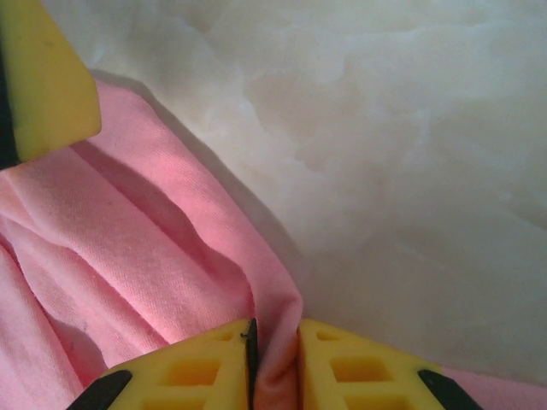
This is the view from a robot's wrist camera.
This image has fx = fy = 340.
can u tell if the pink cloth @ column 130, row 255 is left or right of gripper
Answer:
Left.
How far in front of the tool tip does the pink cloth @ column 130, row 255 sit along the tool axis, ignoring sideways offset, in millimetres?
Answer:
20mm.
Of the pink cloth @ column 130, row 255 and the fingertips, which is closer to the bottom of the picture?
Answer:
The fingertips.
